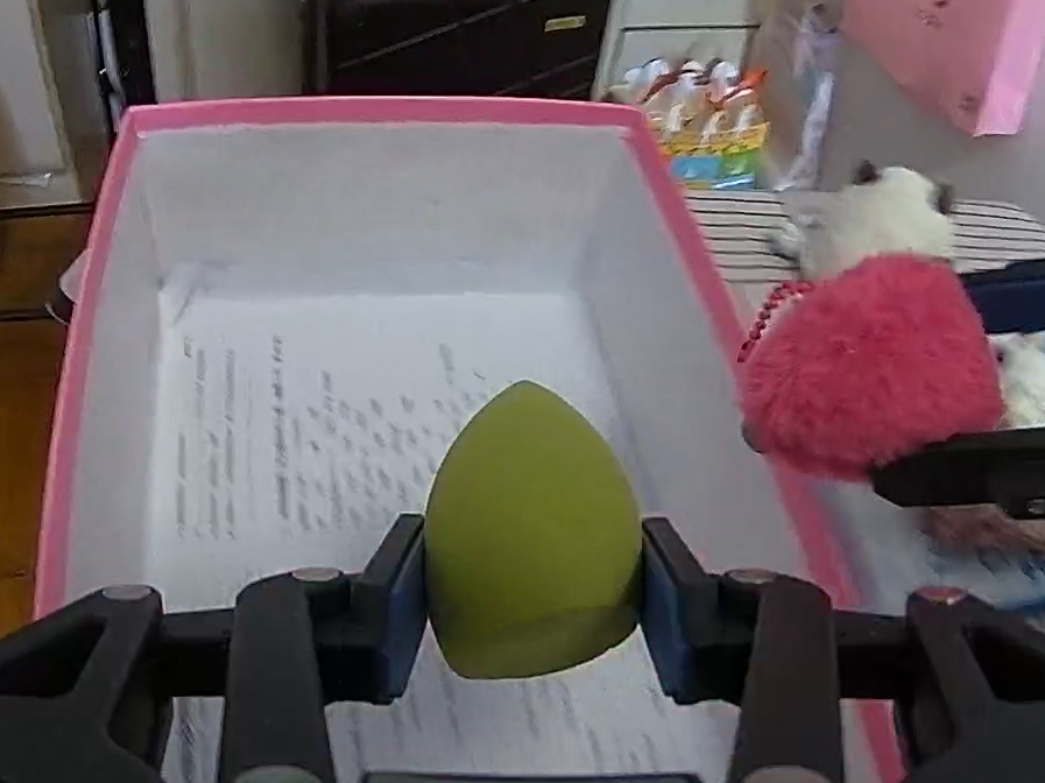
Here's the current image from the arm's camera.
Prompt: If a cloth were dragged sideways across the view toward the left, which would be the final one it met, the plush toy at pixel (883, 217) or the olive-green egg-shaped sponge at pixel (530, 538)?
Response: the olive-green egg-shaped sponge

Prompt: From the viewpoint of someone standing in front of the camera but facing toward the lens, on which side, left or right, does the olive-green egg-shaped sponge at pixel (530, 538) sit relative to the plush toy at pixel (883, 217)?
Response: right

